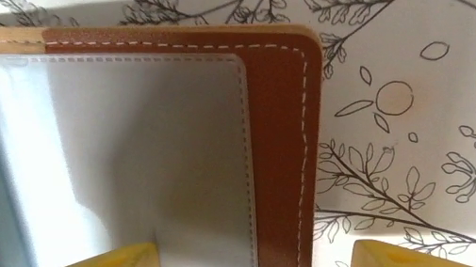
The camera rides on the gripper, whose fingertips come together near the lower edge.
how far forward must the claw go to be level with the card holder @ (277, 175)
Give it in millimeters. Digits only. 6
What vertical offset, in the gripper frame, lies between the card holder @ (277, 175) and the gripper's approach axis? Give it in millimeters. 21 up
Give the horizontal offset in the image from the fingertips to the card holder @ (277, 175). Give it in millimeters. 5 to the right
